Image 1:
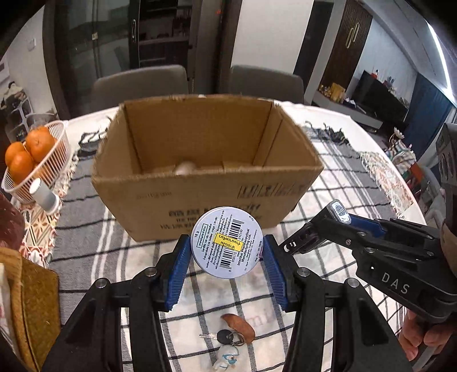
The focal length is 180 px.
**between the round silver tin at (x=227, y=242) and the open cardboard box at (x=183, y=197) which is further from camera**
The open cardboard box.

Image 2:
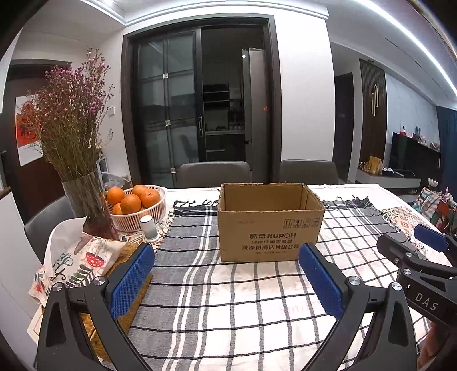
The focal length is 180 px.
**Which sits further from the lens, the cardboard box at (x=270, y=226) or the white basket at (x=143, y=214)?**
The white basket.

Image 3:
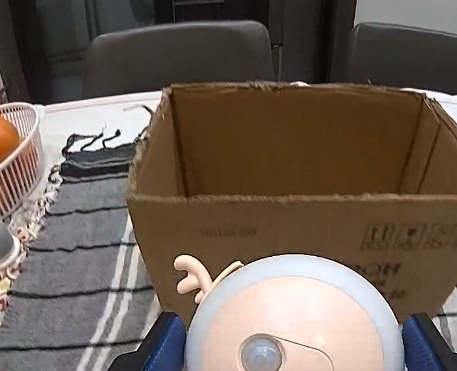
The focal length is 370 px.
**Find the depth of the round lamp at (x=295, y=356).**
Approx. 3.8 inches.

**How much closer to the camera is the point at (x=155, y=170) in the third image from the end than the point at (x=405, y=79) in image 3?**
14.9 inches.

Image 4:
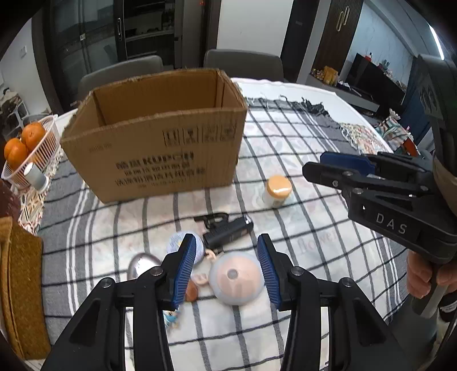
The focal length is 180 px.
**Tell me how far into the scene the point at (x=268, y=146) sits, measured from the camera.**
Approx. 14.4 inches.

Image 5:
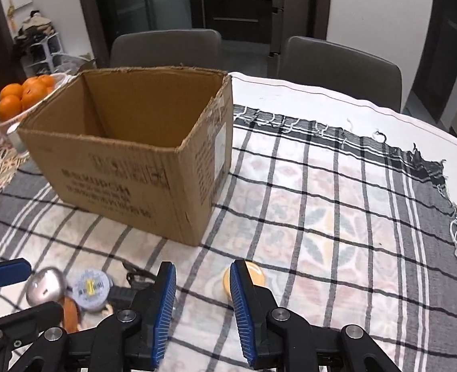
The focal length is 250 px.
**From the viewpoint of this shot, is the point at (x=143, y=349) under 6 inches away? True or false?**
True.

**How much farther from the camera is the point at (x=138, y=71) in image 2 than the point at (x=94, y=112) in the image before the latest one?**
43.9 inches.

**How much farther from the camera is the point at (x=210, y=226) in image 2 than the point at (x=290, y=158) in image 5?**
6.6 inches.

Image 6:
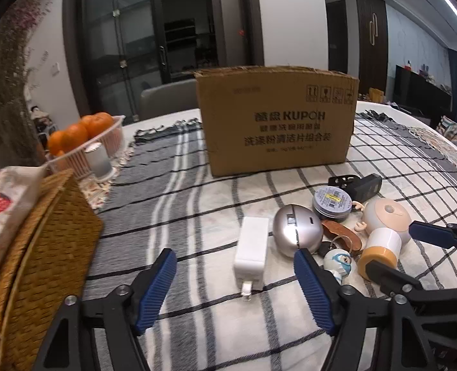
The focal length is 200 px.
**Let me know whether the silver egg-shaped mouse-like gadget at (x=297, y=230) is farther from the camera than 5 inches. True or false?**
True.

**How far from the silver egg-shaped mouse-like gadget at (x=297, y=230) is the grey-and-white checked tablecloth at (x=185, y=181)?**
Approx. 7.5 inches.

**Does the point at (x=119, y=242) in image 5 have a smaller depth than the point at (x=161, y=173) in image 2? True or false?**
True.

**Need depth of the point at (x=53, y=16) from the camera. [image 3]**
Approx. 56.2 inches.

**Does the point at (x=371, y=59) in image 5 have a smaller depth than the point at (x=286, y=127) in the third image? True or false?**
False.

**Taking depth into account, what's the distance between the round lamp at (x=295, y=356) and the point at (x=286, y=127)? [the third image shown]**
Approx. 9.9 inches.

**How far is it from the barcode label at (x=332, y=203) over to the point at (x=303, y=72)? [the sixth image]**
Approx. 6.5 inches.

